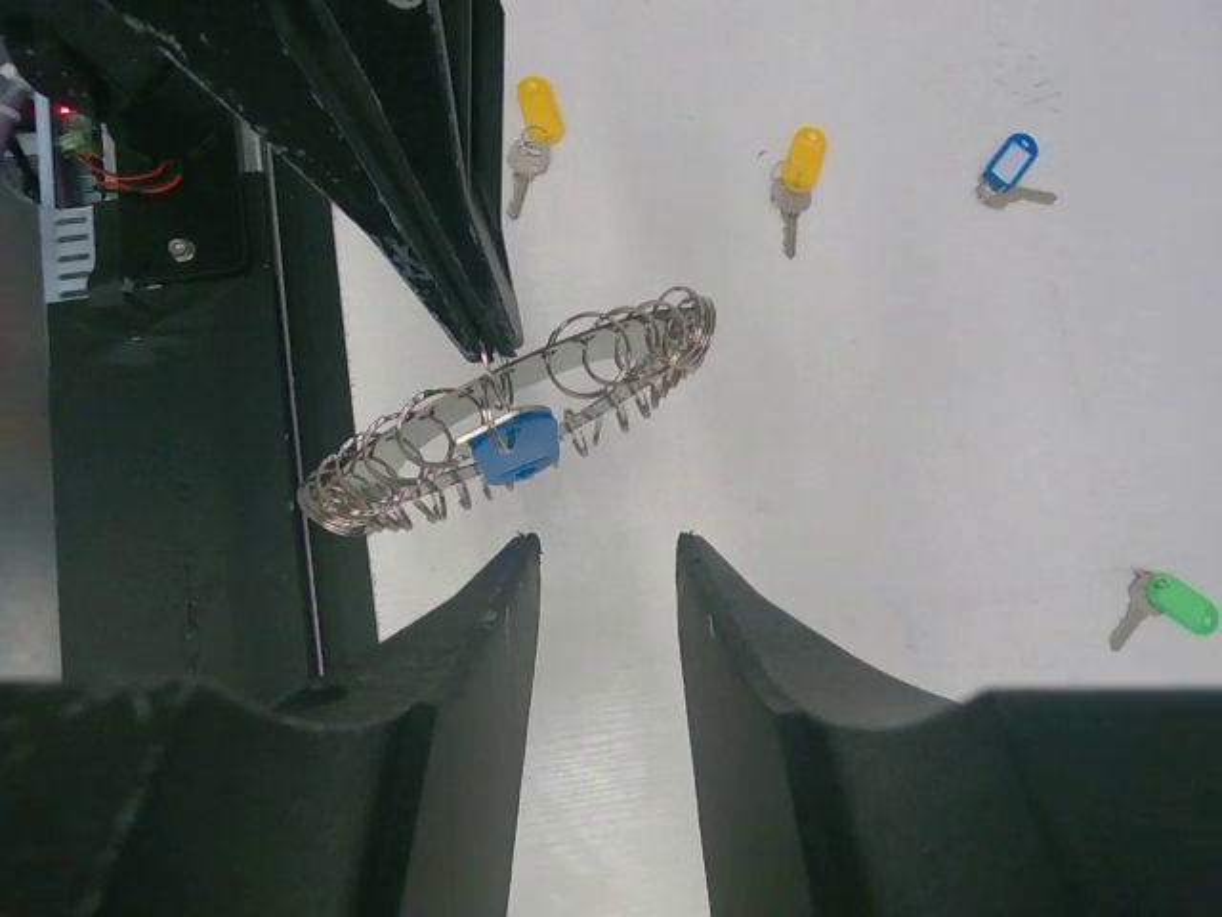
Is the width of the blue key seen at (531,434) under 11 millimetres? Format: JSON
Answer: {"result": false}
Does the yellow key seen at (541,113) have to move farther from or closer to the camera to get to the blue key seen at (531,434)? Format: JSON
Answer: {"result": "closer"}
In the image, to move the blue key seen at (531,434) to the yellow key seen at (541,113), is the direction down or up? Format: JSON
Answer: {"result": "up"}
